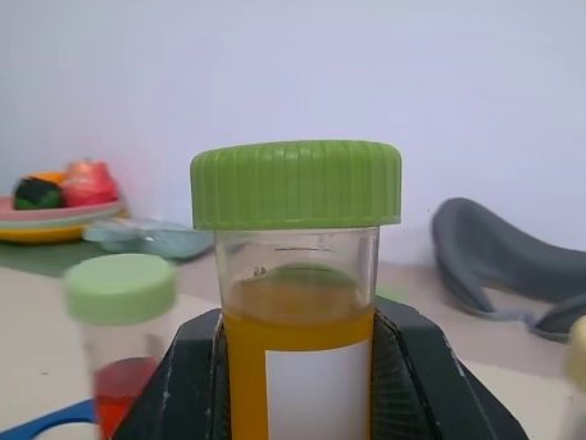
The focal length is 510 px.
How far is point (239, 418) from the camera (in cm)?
8.1
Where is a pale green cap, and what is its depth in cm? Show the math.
Location: (130, 287)
Opposite edges: (64, 289), (176, 289)
Span in the image = 176 - 64 = 112 px
True span ≈ 3.3 cm
Distance = focal length × true span / span in the image = 510 × 3.3 / 112 = 15.0 cm
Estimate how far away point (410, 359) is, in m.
0.07
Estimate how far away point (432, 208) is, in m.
0.51
